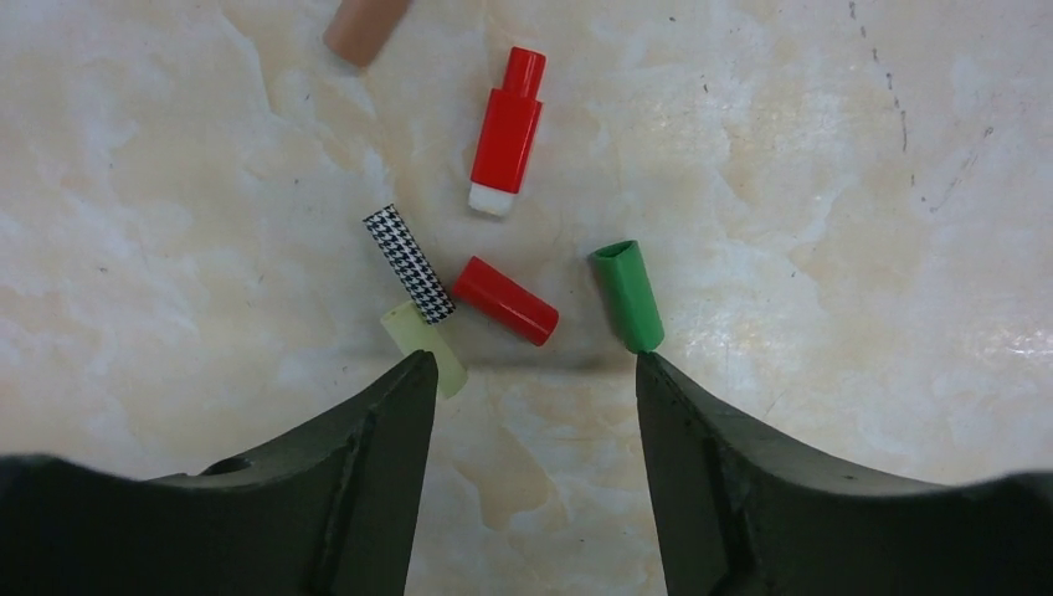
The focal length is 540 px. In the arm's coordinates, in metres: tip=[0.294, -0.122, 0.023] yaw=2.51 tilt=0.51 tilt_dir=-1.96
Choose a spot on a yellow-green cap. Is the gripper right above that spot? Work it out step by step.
Yellow-green cap: at (415, 335)
Spot straight below the gripper: (541, 343)
Error right in the image ≈ -0.036 m
Error up in the image ≈ 0.005 m
Image right, in the arm's axes = (cos(yaw), sin(yaw)) = (cos(2.51), sin(2.51)) = (-0.807, 0.590)
Image up, in the arm's axes = (-sin(yaw), cos(yaw)) = (-0.590, -0.807)
Move = error right × image right + error up × image up = -0.036 × (-0.807, 0.590) + 0.005 × (-0.590, -0.807) = (0.026, -0.025) m
Goal = tip + move = (0.294, -0.122) + (0.026, -0.025) = (0.320, -0.147) m
Distance to move = √(0.026² + (-0.025)²) = 0.036 m
Lined up (within 0.02 m)? 0.036 ≥ 0.02, so no
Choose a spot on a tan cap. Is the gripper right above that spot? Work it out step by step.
Tan cap: at (363, 24)
Spot straight below the gripper: (541, 343)
Error right in the image ≈ -0.042 m
Error up in the image ≈ 0.087 m
Image right, in the arm's axes = (cos(yaw), sin(yaw)) = (cos(2.51), sin(2.51)) = (-0.807, 0.590)
Image up, in the arm's axes = (-sin(yaw), cos(yaw)) = (-0.590, -0.807)
Move = error right × image right + error up × image up = -0.042 × (-0.807, 0.590) + 0.087 × (-0.590, -0.807) = (-0.017, -0.095) m
Goal = tip + move = (0.294, -0.122) + (-0.017, -0.095) = (0.277, -0.217) m
Distance to move = √((-0.017)² + (-0.095)²) = 0.097 m
Lined up (within 0.02 m)? 0.097 ≥ 0.02, so no
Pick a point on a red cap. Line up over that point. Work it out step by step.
Red cap: at (484, 288)
Spot straight below the gripper: (541, 343)
Error right in the image ≈ -0.016 m
Error up in the image ≈ 0.020 m
Image right, in the arm's axes = (cos(yaw), sin(yaw)) = (cos(2.51), sin(2.51)) = (-0.807, 0.590)
Image up, in the arm's axes = (-sin(yaw), cos(yaw)) = (-0.590, -0.807)
Move = error right × image right + error up × image up = -0.016 × (-0.807, 0.590) + 0.020 × (-0.590, -0.807) = (0.001, -0.026) m
Goal = tip + move = (0.294, -0.122) + (0.001, -0.026) = (0.295, -0.148) m
Distance to move = √(0.001² + (-0.026)²) = 0.026 m
Already lined up (within 0.02 m)? 0.026 ≥ 0.02, so no
